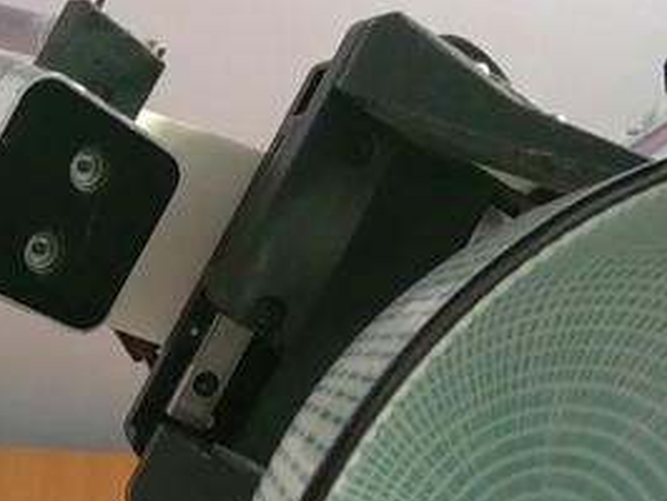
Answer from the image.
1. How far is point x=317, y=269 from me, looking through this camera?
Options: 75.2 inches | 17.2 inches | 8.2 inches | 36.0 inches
8.2 inches
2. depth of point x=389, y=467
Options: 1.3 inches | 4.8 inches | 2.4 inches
4.8 inches
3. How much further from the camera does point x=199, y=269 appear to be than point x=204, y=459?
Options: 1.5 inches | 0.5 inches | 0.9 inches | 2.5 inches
1.5 inches
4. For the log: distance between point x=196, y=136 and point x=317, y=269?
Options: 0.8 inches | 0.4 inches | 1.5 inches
1.5 inches
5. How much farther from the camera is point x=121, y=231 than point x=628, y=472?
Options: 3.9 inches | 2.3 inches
2.3 inches
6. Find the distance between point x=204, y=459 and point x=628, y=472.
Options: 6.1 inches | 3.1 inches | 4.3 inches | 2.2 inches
3.1 inches
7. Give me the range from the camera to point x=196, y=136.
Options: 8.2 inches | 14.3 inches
8.2 inches
